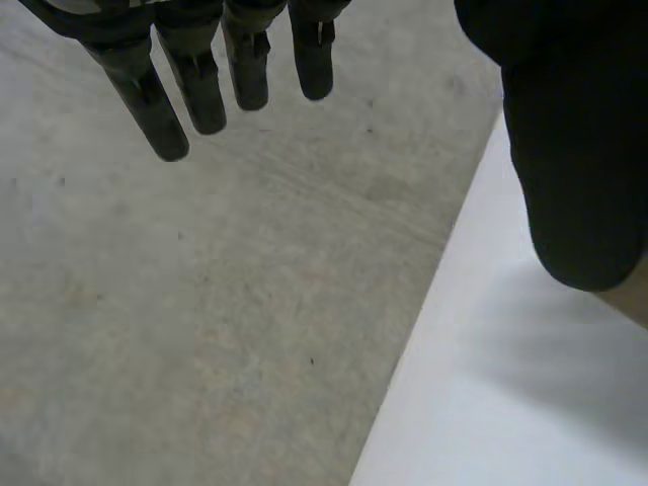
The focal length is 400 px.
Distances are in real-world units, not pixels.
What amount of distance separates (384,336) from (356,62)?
0.37 m

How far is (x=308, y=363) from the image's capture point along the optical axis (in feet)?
1.62

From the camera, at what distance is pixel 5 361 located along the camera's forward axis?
1.557 ft

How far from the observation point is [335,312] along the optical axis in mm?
503

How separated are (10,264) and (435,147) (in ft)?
1.85

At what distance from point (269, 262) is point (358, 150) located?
19.0cm

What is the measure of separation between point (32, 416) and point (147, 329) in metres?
0.16

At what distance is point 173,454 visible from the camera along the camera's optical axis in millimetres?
472

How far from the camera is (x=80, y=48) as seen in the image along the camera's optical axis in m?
0.53

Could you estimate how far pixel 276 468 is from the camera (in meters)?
0.48

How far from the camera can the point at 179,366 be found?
485 mm

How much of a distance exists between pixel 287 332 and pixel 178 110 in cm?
32.4

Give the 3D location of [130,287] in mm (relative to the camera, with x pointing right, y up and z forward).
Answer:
(-243, -51, 493)

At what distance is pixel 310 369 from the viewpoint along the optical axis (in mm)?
493

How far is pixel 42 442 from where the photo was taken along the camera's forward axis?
1.529 feet

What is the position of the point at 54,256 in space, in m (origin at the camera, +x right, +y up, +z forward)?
(-0.339, -0.013, 0.493)

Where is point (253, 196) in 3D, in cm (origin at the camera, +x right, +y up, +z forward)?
(-9.2, 6.4, 51.6)

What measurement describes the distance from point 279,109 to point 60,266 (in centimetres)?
34.4
